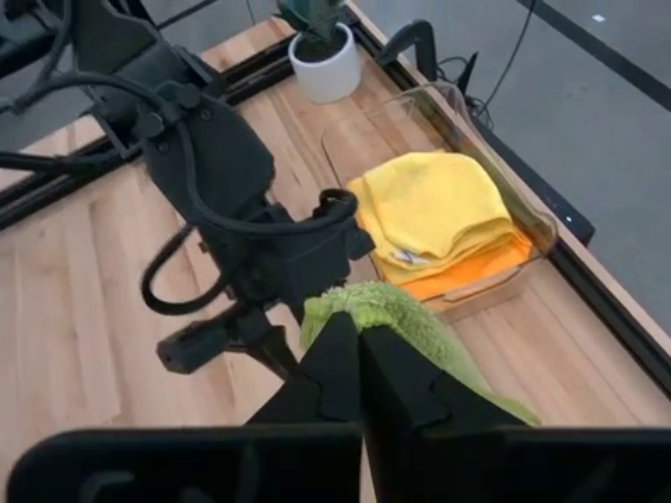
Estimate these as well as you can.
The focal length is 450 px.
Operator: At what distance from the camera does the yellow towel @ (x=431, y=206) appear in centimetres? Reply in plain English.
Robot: It's about 53.2 centimeters away.
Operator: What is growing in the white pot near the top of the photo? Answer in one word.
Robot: plant
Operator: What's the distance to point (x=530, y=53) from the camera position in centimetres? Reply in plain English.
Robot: 194.6 centimeters.
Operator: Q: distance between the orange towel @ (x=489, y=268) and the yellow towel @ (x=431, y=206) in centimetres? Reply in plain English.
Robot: ~9.8 centimeters
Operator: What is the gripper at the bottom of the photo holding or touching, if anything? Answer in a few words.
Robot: a green cloth
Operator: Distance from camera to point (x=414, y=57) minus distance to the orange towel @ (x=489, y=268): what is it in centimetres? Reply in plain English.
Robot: Depth difference is 24.3 centimeters.
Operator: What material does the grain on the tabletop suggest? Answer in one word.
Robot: wood
